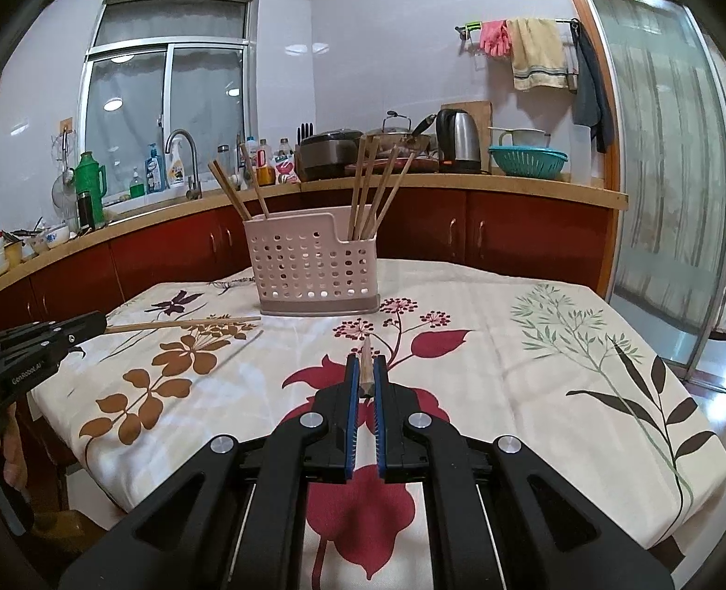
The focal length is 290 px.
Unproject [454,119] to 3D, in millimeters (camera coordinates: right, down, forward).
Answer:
(286, -551, 744)

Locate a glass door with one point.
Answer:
[669, 156]

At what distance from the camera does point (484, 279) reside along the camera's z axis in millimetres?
507

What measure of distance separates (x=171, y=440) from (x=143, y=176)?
1443 millimetres

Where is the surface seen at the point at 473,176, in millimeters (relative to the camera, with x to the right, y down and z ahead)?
(274, -293, 631)

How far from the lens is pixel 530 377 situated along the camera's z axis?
0.813ft

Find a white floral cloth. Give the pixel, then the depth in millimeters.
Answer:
[576, 366], 247 millimeters

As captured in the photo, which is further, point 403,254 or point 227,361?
point 403,254

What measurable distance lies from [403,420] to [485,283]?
1.478 ft

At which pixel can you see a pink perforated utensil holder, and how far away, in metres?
(315,263), 0.380 metres

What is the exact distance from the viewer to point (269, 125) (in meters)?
1.454

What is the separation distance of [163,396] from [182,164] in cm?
144.7

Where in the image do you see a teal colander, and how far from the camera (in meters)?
(527, 161), 0.748 meters

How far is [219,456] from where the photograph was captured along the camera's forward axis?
6.1 centimetres

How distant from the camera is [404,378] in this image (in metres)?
0.273

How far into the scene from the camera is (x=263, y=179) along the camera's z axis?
4.460 feet

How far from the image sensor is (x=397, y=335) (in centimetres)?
34.8

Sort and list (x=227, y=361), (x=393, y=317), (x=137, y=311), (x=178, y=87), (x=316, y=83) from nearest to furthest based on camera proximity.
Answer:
1. (x=227, y=361)
2. (x=393, y=317)
3. (x=137, y=311)
4. (x=178, y=87)
5. (x=316, y=83)

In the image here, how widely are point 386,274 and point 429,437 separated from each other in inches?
19.93

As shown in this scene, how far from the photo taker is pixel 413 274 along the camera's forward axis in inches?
22.16
